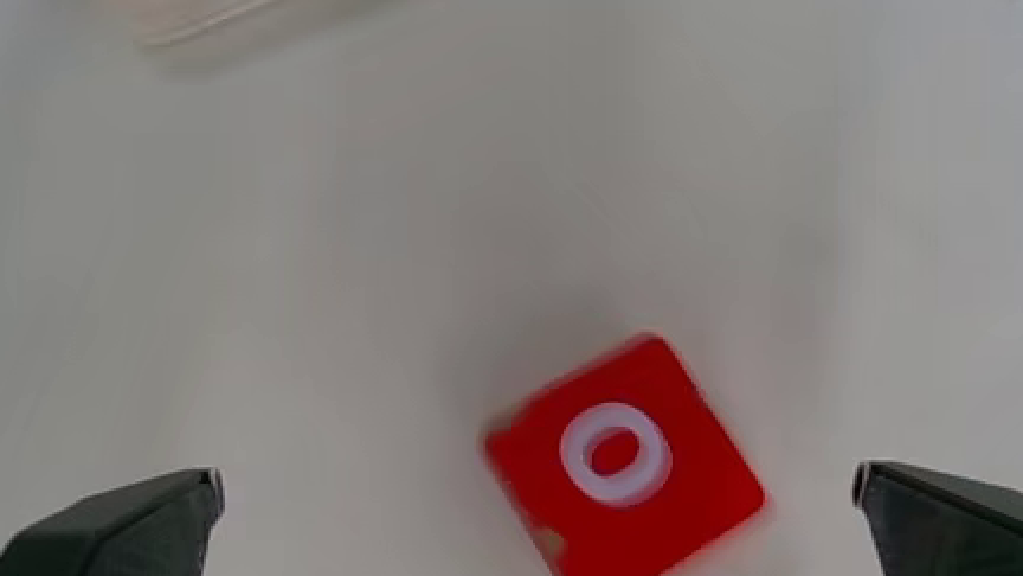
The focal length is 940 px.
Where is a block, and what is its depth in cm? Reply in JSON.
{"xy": [623, 470], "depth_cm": 13.7}
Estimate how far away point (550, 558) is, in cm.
13.7
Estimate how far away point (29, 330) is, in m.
0.17
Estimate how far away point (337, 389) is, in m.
0.16
